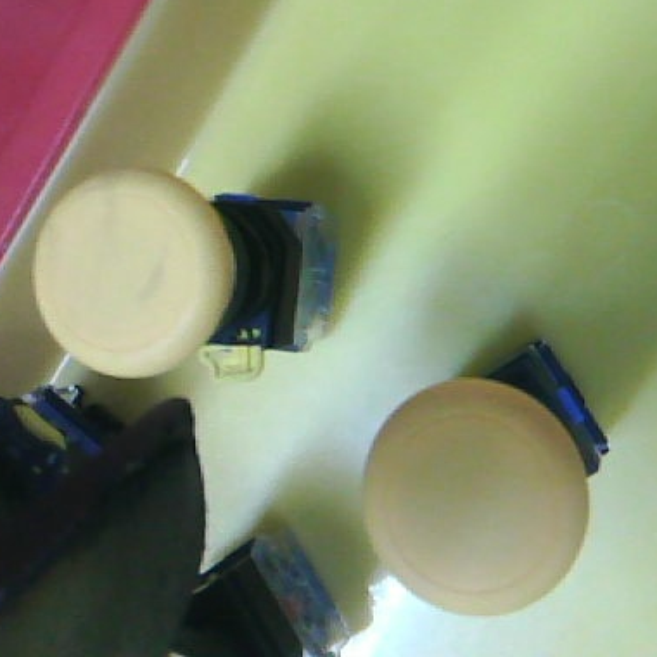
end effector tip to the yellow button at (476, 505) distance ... 0.03 m
